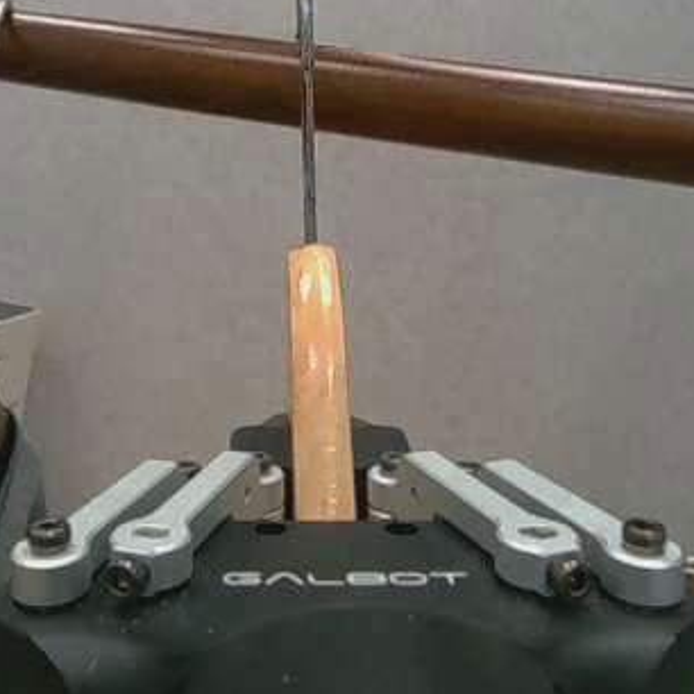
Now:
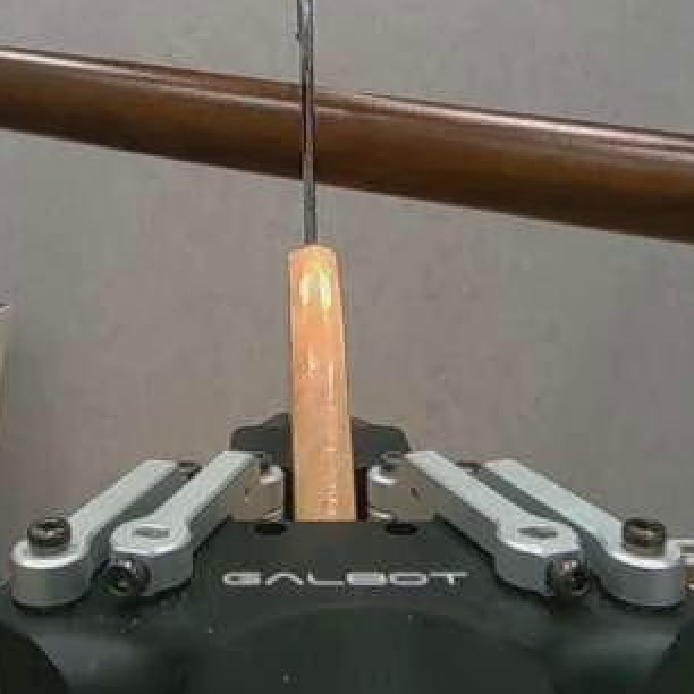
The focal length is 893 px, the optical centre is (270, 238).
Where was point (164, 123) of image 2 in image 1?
[218, 84]
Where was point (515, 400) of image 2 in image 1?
[538, 413]
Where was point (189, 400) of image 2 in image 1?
[212, 408]
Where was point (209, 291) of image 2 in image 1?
[234, 300]
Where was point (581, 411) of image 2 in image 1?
[604, 426]
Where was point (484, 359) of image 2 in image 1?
[506, 372]
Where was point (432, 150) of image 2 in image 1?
[458, 105]
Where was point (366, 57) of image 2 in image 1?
hidden
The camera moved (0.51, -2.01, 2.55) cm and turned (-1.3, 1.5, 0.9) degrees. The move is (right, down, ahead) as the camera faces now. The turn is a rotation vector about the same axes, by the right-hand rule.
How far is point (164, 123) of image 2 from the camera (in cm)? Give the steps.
In image 1: (218, 84)
Lens distortion: small
With the camera's turn undone = (218, 84) rotated by (1.3, -1.5, -0.9) degrees = (192, 64)
Disparity in y = 64 − 123 = -59 px
Pixels from centre = 64 − 238 = -174 px
Depth = (focal length × move down − pixels from centre × move ahead) / disparity = (893 × (-2.01) − (-174) × 2.55) / (-59) = (-1794.93 − (-443.7)) / (-59) = -1351.23 / (-59) = 22.9 cm
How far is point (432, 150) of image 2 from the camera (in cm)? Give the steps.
In image 1: (458, 105)
Lens distortion: small
With the camera's turn undone = (458, 105) rotated by (1.3, -1.5, -0.9) degrees = (432, 82)
Disparity in y = 82 − 150 = -68 px
Pixels from centre = 82 − 238 = -156 px
Depth = (focal length × move down − pixels from centre × move ahead) / disparity = (893 × (-2.01) − (-156) × 2.55) / (-68) = (-1794.93 − (-397.8)) / (-68) = -1397.13 / (-68) = 20.5 cm
